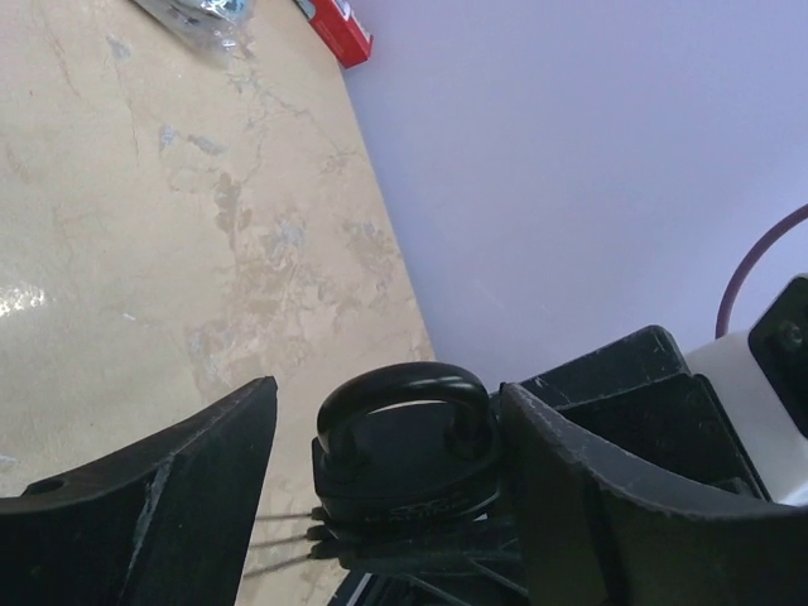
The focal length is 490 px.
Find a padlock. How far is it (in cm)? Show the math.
Location: (404, 461)
Edge pixels: (312, 457), (497, 430)
Size in pixels = √((497 - 312)² + (457 - 430)²) = 187 px
True size ≈ 5.2 cm
Depth = focal length × true size / size in pixels = 490 × 5.2 / 187 = 13.6 cm
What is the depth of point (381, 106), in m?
0.72
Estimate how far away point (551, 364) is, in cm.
73.6
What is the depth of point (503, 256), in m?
0.71
